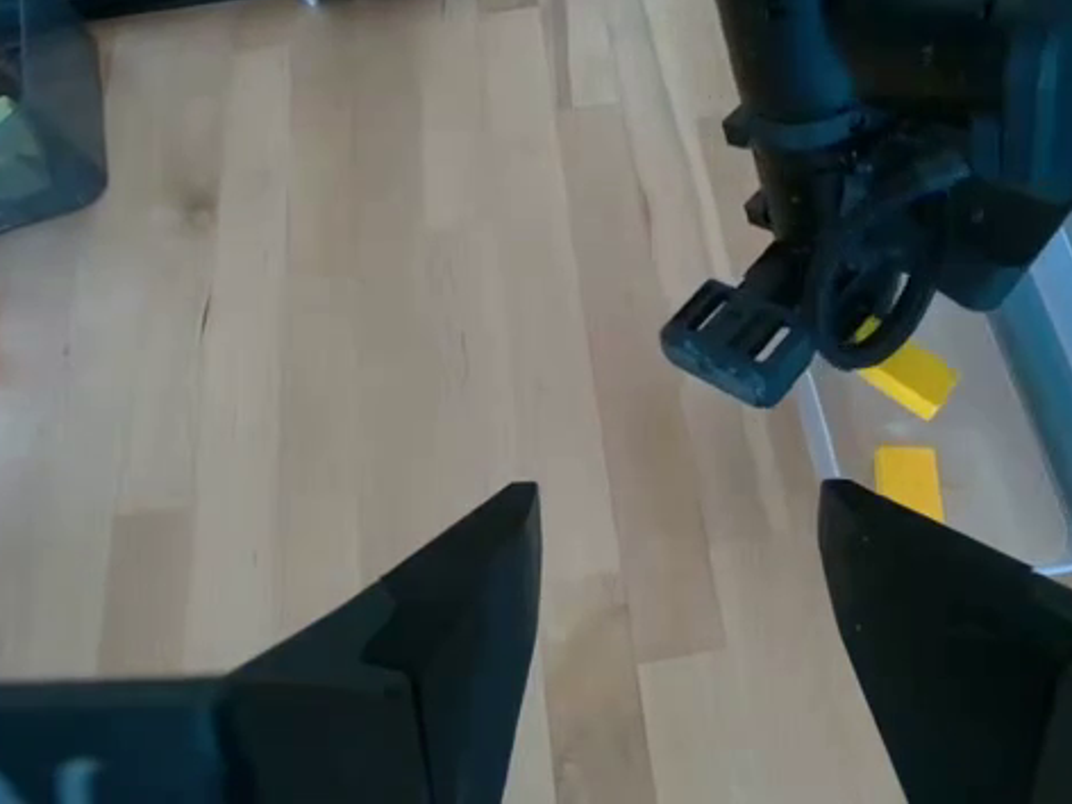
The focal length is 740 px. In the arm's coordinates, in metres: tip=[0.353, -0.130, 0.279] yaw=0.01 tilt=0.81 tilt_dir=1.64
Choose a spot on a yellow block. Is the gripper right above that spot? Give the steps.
Yellow block: at (905, 464)
Where the gripper would land: (672, 681)
Offset right in the picture ≈ 0.125 m
Offset up in the picture ≈ 0.104 m
Picture right, in the arm's axes = (cos(yaw), sin(yaw)) = (cos(0.01), sin(0.01)) = (1.000, 0.010)
Picture up, in the arm's axes = (-sin(yaw), cos(yaw)) = (-0.010, 1.000)
Move = offset right × picture right + offset up × picture up = 0.125 × (1.000, 0.010) + 0.104 × (-0.010, 1.000) = (0.124, 0.105) m
Goal = tip + move = (0.353, -0.130) + (0.124, 0.105) = (0.477, -0.025) m
Length of the move = √(0.124² + 0.105²) = 0.162 m
Lined up (within 0.02 m)? 0.162 ≥ 0.02, so no
